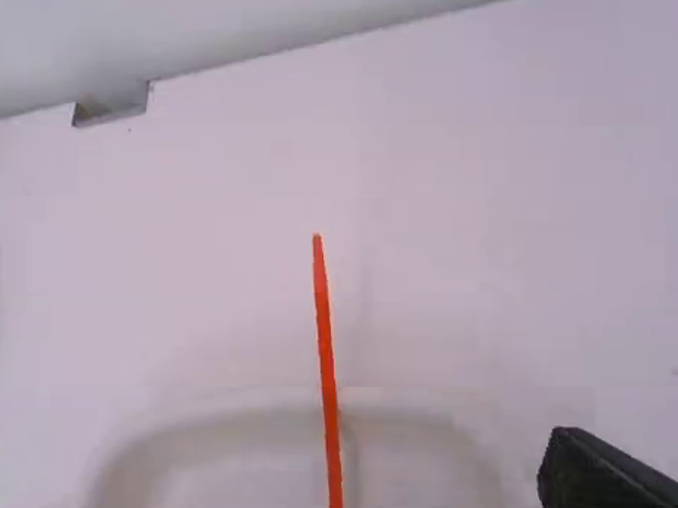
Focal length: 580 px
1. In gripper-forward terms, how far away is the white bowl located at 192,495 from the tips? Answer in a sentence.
To be level with the white bowl located at 192,495, the gripper must still advance 13.2 cm.
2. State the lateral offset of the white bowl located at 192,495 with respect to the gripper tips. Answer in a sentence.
The TCP must translate sideways to align with the white bowl located at 192,495, by 3.7 cm left.
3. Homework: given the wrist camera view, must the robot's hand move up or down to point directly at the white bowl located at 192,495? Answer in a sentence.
In the wrist camera image, pointing straight at the white bowl located at 192,495 requires the gripper to move down.
